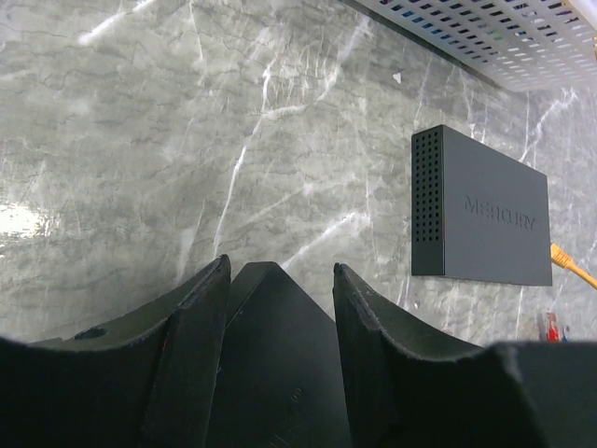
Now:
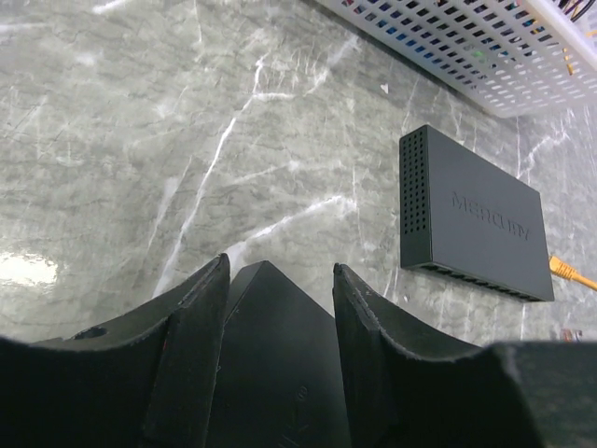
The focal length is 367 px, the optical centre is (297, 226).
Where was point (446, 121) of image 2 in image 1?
[458, 104]
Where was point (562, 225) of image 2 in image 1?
[563, 196]
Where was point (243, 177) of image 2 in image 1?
[259, 213]
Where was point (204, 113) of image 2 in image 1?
[213, 147]
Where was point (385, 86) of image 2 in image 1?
[398, 75]
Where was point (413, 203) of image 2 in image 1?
[426, 211]
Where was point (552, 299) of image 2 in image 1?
[550, 284]
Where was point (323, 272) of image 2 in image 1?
hidden
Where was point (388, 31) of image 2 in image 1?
[403, 13]
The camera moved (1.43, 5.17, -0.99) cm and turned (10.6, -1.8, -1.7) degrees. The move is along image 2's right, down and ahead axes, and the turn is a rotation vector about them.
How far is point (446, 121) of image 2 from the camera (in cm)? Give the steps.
In image 1: (458, 104)
Lens distortion: small
Corrected for the turn = (458, 104) rotated by (-10.6, 1.8, 1.7) degrees = (467, 179)
Disparity in y = 179 - 121 = 58 px
Pixels from centre = 179 - 226 = -47 px
Depth = (focal length * move down - pixels from centre * move ahead) / disparity = (367 * 5.17 - (-47) * (-0.99)) / 58 = (1897.39 - 46.53) / 58 = 1850.86 / 58 = 31.9 cm
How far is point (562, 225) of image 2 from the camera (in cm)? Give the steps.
In image 1: (563, 196)
Lens distortion: small
Corrected for the turn = (563, 196) rotated by (-10.6, 1.8, 1.7) degrees = (582, 273)
Disparity in y = 273 - 225 = 48 px
Pixels from centre = 273 - 226 = 47 px
Depth = (focal length * move down - pixels from centre * move ahead) / disparity = (367 * 5.17 - 47 * (-0.99)) / 48 = (1897.39 - (-46.53)) / 48 = 1943.92 / 48 = 40.5 cm
